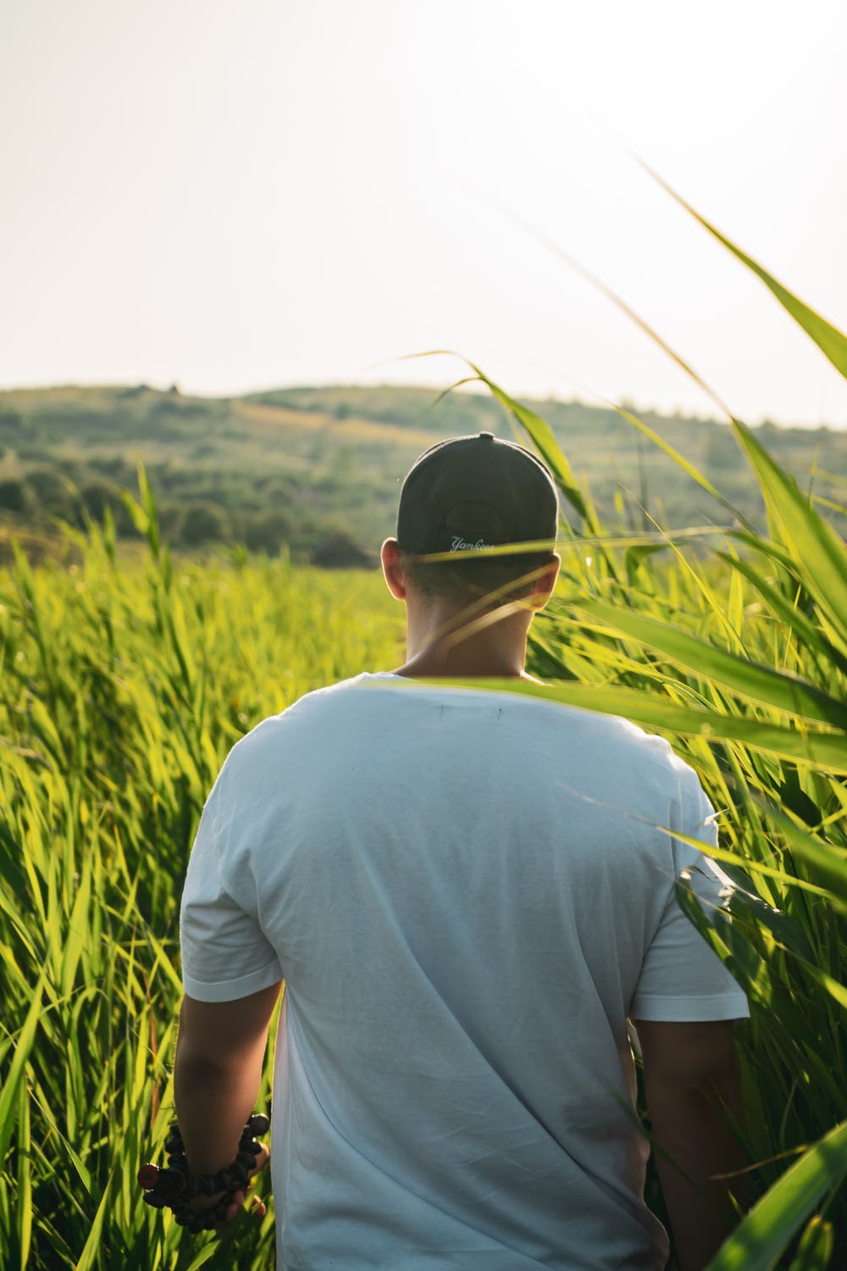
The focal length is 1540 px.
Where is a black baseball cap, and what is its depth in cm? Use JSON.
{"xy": [476, 497], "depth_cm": 165.5}
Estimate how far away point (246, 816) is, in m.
1.574
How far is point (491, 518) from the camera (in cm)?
165.9
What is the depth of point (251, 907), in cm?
160.2
